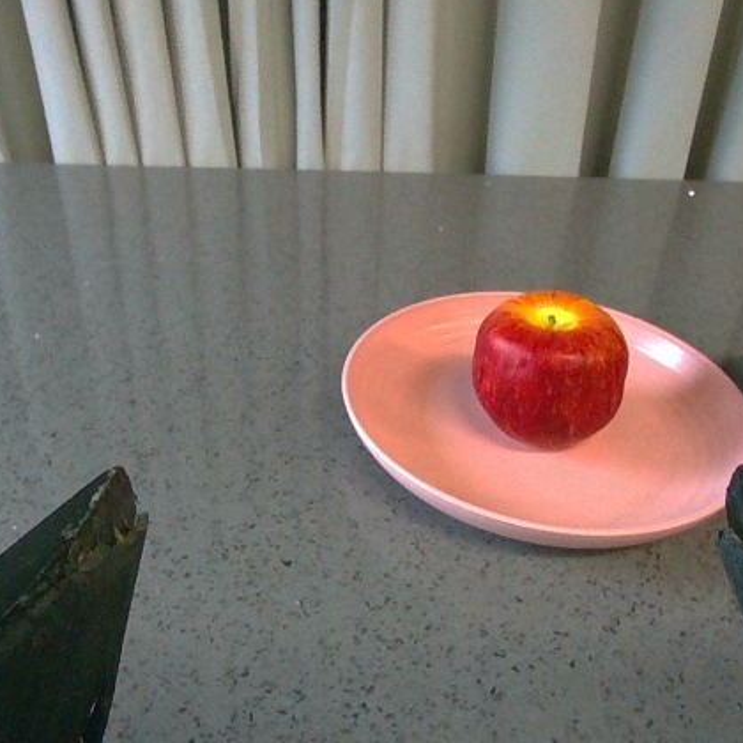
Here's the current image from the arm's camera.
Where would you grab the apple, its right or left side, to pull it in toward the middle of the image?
left

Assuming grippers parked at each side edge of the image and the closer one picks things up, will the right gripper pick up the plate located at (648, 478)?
yes

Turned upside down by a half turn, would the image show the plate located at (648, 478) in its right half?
no

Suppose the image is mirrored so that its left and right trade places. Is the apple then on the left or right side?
left

